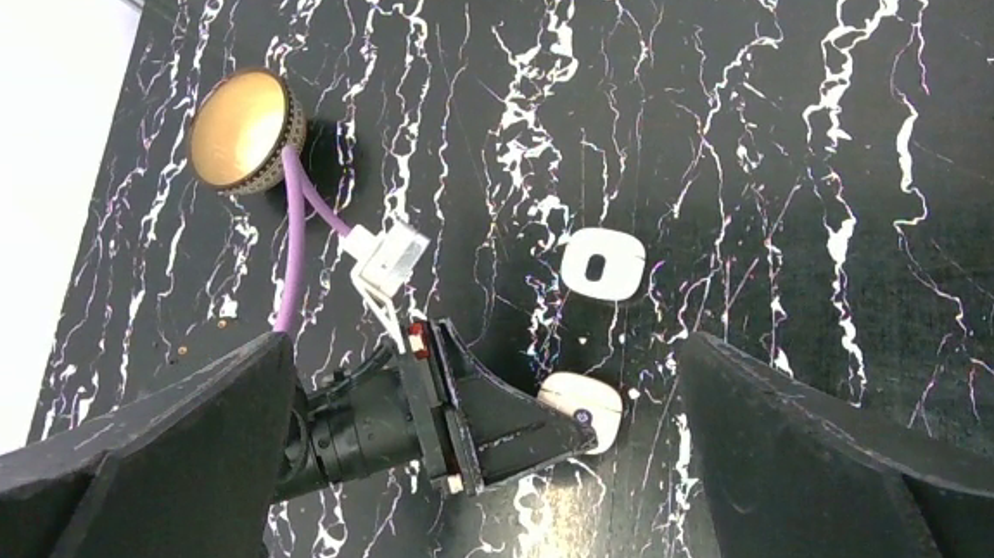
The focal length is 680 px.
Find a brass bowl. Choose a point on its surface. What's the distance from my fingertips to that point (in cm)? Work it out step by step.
Where the fingertips would meet: pixel (480, 349), depth ≈ 14.9 cm
Brass bowl: pixel (249, 116), depth ≈ 58.0 cm
Forward = object depth − fingertip depth = 58.0 − 14.9 = 43.1 cm
Right of the fingertips ≈ -20.4 cm
Down from the fingertips ≈ -14.4 cm
Total distance = √(forward² + right² + down²) = √(43.1² + (-20.4)² + (-14.4)²) = 49.8 cm
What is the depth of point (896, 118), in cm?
41.0
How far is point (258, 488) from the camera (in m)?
0.128
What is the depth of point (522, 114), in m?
0.523
